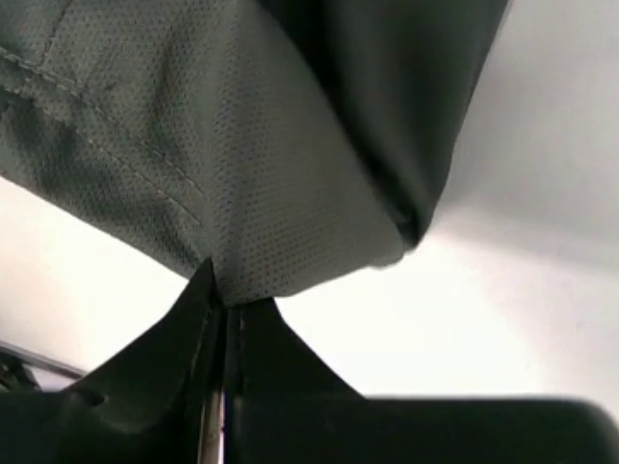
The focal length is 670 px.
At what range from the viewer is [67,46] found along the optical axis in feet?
0.409

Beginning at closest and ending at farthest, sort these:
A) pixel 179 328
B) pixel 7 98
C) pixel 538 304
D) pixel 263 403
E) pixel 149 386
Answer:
pixel 263 403
pixel 149 386
pixel 179 328
pixel 7 98
pixel 538 304

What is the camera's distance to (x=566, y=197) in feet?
0.722

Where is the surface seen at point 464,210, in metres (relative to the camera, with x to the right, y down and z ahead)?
(0.054, -0.008, 0.238)

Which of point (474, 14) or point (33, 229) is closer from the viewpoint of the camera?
point (474, 14)

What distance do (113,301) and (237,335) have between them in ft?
0.952

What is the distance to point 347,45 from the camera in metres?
0.200

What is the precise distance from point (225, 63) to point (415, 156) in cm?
10.4

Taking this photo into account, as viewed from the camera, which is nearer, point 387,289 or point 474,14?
point 474,14

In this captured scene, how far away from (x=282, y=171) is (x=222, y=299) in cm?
2.7

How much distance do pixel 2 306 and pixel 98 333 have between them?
77 millimetres

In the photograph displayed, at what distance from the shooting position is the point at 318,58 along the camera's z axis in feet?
0.695

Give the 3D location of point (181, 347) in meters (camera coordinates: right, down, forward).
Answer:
(-0.018, 0.016, 0.093)

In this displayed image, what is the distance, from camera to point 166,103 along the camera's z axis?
0.423 feet

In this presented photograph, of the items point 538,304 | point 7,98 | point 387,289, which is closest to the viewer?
point 7,98

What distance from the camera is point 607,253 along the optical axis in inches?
9.07

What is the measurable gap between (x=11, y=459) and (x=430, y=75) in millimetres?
186

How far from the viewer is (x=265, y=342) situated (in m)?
0.096

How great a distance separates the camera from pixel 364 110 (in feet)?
0.686

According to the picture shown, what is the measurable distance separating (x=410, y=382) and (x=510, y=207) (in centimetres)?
12.1

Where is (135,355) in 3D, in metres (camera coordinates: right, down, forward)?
(-0.024, 0.017, 0.090)

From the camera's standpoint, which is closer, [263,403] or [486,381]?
[263,403]

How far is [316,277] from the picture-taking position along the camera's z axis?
13.6 centimetres
